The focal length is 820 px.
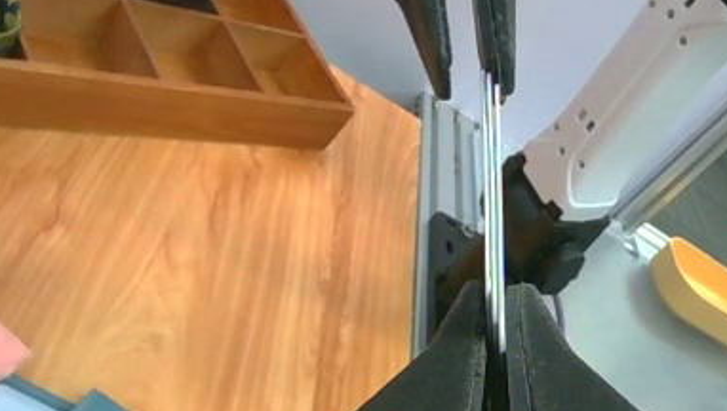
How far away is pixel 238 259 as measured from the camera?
0.572 meters

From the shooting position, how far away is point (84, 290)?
0.488 metres

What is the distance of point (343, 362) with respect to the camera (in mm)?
560

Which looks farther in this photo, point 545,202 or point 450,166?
point 450,166

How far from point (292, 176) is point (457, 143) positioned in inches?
10.19

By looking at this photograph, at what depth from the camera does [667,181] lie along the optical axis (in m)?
0.914

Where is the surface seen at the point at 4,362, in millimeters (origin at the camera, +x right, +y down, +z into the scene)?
(-164, 73, 418)

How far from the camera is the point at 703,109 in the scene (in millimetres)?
860

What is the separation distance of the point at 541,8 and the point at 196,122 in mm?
409

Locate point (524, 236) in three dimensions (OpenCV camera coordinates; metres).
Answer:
(0.115, 0.022, 0.576)

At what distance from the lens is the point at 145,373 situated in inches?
18.63

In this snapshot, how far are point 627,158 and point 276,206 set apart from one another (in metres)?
0.261

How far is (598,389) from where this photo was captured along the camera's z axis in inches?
3.50

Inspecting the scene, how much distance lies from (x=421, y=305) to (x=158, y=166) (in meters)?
0.219

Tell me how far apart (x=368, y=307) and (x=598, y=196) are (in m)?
0.187

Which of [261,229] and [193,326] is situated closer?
[193,326]

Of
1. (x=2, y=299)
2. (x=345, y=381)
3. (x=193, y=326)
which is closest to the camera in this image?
(x=2, y=299)

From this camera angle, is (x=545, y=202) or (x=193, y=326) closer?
(x=193, y=326)

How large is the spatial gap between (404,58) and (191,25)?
0.976ft

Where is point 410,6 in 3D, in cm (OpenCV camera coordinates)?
(0.9, -3.8, 15.6)

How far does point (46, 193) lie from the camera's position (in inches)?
20.47

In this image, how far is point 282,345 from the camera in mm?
542

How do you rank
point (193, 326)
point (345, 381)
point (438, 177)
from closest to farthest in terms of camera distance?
1. point (193, 326)
2. point (345, 381)
3. point (438, 177)
